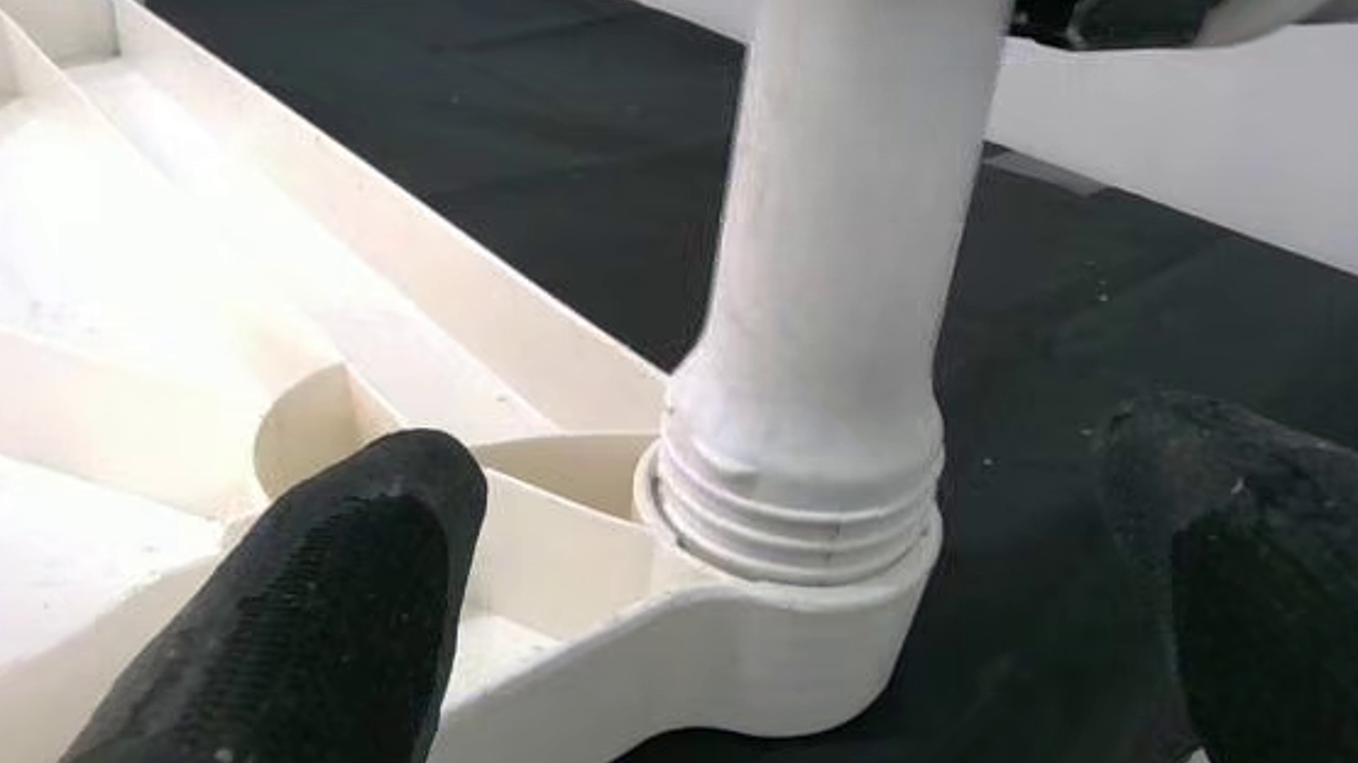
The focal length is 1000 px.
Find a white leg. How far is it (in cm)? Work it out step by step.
Pixel: (801, 456)
Opposite edges: (721, 242), (951, 277)
Size in pixels = √((951 − 721)² + (277 − 242)²) = 233 px
True size ≈ 4.2 cm
Depth = focal length × true size ÷ size in pixels = 1000 × 4.2 ÷ 233 = 18.0 cm
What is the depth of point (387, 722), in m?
0.074
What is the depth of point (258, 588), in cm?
7.0
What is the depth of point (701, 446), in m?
0.196
